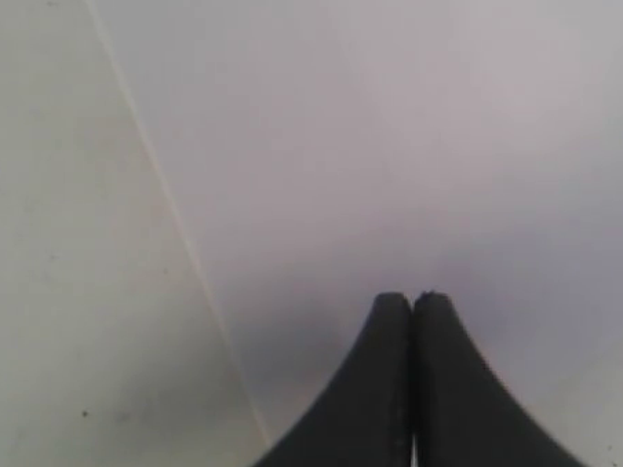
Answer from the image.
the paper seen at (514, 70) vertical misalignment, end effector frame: 38 millimeters up
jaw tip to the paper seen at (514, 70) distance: 66 millimeters
